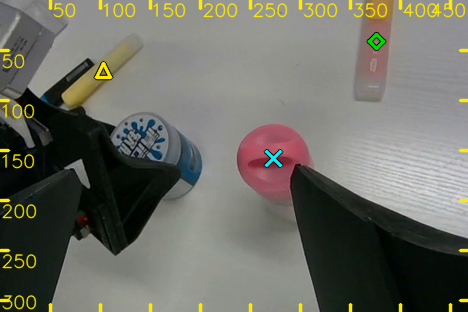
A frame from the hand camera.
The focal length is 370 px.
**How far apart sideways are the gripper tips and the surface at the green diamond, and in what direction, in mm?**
166 millimetres right

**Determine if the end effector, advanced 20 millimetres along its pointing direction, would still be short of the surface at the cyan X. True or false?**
True

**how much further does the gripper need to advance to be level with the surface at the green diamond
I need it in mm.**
~189 millimetres

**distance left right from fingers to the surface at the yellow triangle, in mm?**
105 millimetres left

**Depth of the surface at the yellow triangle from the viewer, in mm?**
~442 millimetres

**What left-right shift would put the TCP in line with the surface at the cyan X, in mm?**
47 millimetres right

